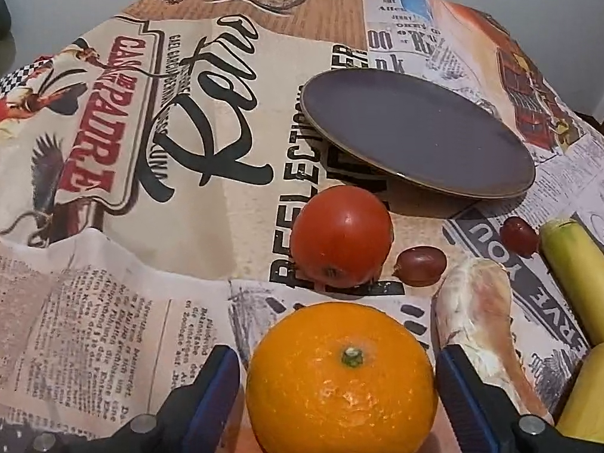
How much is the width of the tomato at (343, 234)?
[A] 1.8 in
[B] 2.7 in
[A] 1.8 in

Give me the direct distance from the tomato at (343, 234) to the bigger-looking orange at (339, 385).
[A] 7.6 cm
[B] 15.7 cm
[A] 7.6 cm

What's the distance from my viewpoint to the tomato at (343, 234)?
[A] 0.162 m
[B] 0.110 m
[A] 0.162 m

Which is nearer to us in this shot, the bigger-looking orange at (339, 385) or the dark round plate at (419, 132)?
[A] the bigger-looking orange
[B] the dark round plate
[A] the bigger-looking orange

